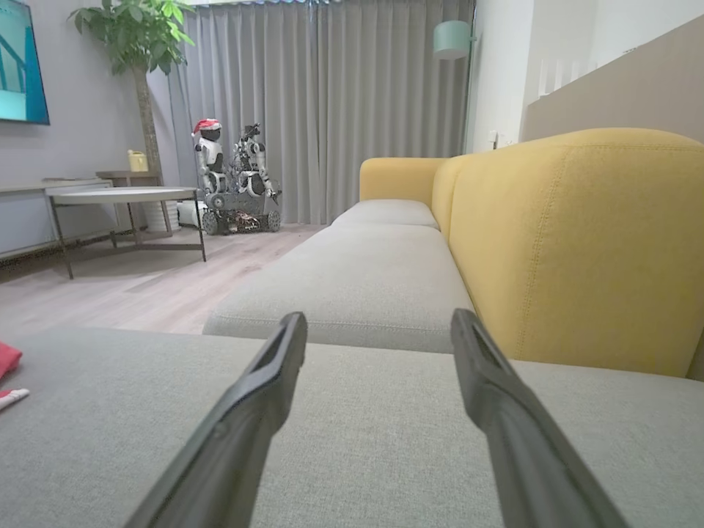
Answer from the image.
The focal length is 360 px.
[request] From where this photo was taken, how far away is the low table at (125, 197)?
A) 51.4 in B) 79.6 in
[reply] B
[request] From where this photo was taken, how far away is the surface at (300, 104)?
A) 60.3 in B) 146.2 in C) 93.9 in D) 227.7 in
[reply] B
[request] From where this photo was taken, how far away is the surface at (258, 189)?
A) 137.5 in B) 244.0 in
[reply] A
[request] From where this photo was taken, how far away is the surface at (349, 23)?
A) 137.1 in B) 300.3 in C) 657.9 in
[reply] A
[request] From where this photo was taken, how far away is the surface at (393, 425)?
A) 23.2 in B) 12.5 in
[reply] B
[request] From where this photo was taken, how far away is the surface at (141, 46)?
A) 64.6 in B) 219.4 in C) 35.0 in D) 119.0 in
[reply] D
